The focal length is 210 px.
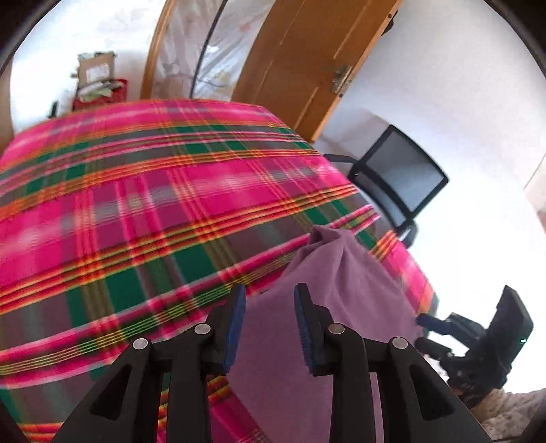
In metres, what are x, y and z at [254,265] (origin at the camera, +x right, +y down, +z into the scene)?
(-0.019, 0.034, 0.227)

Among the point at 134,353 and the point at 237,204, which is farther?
the point at 237,204

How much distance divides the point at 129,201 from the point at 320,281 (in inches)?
8.91

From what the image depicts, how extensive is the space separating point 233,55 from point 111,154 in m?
1.686

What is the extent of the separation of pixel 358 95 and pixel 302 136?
46.1 centimetres

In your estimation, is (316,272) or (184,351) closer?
(184,351)

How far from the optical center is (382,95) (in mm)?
879

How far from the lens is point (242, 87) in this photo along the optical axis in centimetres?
143.2

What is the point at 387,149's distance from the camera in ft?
3.051

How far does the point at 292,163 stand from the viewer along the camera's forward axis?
1.343ft

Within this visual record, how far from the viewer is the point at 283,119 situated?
1.167 m

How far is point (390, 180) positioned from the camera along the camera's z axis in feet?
3.192

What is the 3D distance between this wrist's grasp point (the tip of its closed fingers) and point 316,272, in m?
0.051

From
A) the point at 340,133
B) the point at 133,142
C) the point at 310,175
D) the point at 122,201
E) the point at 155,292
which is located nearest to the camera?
the point at 155,292

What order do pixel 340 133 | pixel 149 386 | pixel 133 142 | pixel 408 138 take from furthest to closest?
1. pixel 340 133
2. pixel 408 138
3. pixel 133 142
4. pixel 149 386

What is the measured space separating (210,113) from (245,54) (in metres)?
1.496

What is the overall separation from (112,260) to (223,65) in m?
1.824

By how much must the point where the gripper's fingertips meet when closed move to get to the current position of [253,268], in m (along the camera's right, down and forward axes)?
(-0.020, 0.003, 0.094)

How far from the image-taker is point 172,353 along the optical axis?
0.066 meters

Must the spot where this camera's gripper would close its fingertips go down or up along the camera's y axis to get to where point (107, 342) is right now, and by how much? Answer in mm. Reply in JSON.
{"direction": "down", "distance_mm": 56}

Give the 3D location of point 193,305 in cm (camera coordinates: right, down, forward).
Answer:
(-7.1, 6.5, 17.3)

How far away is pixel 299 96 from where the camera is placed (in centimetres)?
102.1

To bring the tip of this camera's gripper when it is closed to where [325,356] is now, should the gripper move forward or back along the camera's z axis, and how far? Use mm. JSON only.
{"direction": "back", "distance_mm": 63}

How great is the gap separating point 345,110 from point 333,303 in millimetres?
1292

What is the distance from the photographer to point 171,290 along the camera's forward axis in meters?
0.172

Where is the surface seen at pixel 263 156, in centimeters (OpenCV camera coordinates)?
(-1.7, -14.6, 38.1)

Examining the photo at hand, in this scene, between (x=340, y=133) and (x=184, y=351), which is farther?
(x=340, y=133)
